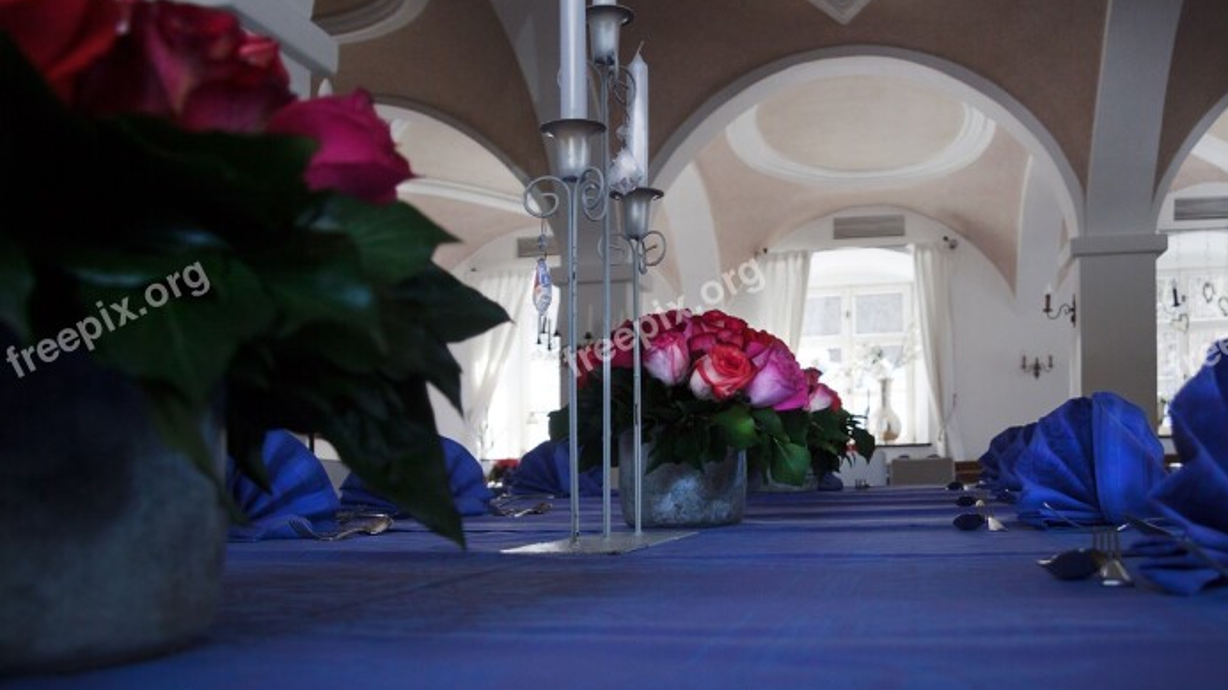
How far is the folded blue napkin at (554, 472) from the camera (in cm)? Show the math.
Opposite edges: (509, 476), (602, 482)
Actual size ≈ 27.0 cm
Size in the image = √((602 - 509)² + (482 - 476)²) = 93 px
Focal length ≈ 1080 px
Depth = focal length · actual size / size in the image = 1080 · 27.0 / 93 = 313.5 cm
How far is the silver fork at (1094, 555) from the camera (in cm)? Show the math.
Opposite edges: (1039, 564), (1126, 564)
Actual size ≈ 6.8 cm
Size in the image = 1126 - 1039 = 87 px
Depth = focal length · actual size / size in the image = 1080 · 6.8 / 87 = 84.4 cm
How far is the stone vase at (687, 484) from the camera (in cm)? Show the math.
Opposite edges: (618, 480), (747, 480)
Actual size ≈ 20.5 cm
Size in the image = 747 - 618 = 129 px
Depth = focal length · actual size / size in the image = 1080 · 20.5 / 129 = 171.6 cm
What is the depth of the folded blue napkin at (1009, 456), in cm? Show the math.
Opposite edges: (1015, 425), (995, 491)
Actual size ≈ 19.2 cm
Size in the image = √((1015 - 995)² + (491 - 425)²) = 69 px
Depth = focal length · actual size / size in the image = 1080 · 19.2 / 69 = 300.5 cm
